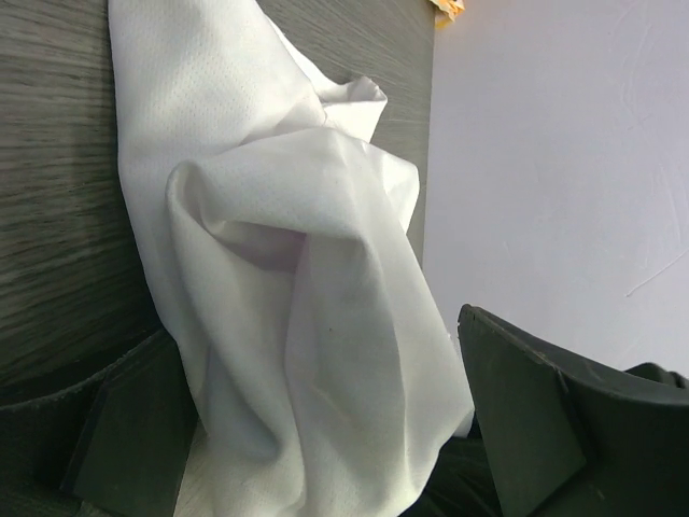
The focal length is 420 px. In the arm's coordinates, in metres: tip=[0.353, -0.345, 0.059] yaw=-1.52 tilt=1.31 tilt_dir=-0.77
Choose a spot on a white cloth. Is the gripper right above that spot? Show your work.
White cloth: pixel (269, 212)
Where the gripper would land: (220, 300)
Gap right in the picture ≈ -0.037 m (measured in the arm's xy plane; from this camera angle, the point appears right of the landing spot)
Gap up in the picture ≈ 0.037 m
Picture right, in the arm's axes = (cos(yaw), sin(yaw)) = (cos(-1.52), sin(-1.52)) = (0.051, -0.999)
Picture up, in the arm's axes = (-sin(yaw), cos(yaw)) = (0.999, 0.051)
Move = gap right · picture right + gap up · picture up = -0.037 · (0.051, -0.999) + 0.037 · (0.999, 0.051) = (0.035, 0.039) m
Goal = tip + move = (0.353, -0.345) + (0.035, 0.039) = (0.388, -0.306) m
Length of the move = √(0.035² + 0.039²) = 0.052 m
Lined up (within 0.02 m)? 0.052 ≥ 0.02, so no
